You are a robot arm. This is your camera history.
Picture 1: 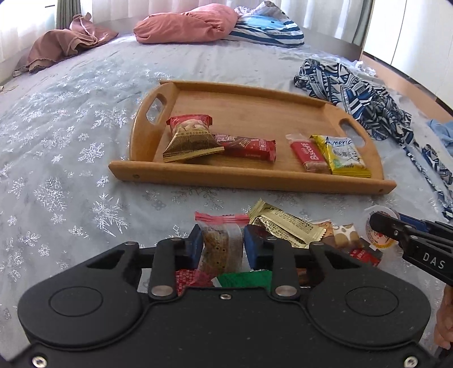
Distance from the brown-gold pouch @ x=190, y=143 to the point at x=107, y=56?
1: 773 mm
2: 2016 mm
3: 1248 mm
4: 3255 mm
1: 773 mm
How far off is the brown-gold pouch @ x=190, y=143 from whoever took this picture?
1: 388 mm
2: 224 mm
2: 224 mm
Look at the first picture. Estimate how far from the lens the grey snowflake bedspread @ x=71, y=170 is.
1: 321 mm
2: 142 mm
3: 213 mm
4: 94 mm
3: 213 mm
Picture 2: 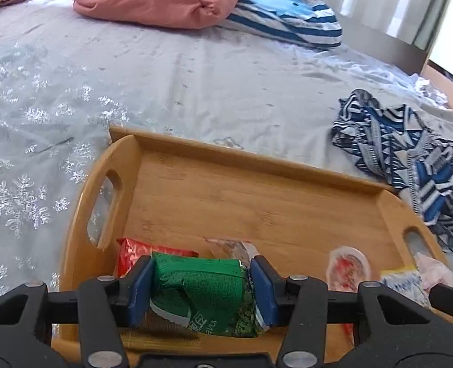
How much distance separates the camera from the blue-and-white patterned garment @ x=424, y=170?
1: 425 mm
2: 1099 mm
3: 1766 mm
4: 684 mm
1: 425 mm
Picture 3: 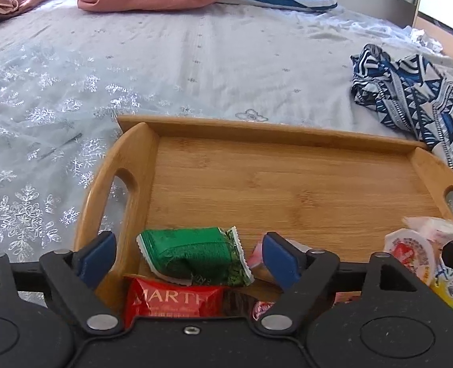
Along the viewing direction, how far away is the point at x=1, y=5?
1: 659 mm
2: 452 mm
1: 659 mm
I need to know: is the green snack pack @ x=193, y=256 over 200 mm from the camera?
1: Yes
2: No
2: No
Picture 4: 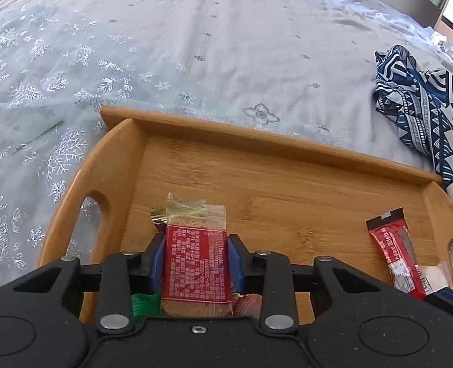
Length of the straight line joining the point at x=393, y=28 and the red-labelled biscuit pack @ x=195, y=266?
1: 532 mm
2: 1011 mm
2: 1011 mm
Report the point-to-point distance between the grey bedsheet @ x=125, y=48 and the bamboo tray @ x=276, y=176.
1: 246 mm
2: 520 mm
1: 246 mm
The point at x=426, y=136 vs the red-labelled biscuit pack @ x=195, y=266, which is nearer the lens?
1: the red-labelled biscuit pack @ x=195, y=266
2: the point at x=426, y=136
1: the red-labelled biscuit pack @ x=195, y=266
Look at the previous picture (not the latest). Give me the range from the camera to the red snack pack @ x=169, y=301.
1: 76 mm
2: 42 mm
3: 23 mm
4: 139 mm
4: 139 mm
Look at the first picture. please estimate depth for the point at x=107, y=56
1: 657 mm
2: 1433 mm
1: 657 mm
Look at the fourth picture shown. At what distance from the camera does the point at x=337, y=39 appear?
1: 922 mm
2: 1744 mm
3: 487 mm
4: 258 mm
3: 487 mm
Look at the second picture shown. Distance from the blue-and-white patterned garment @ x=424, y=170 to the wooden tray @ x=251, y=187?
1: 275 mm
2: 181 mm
1: 275 mm
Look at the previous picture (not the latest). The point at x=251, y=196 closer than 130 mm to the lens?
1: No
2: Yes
1: No
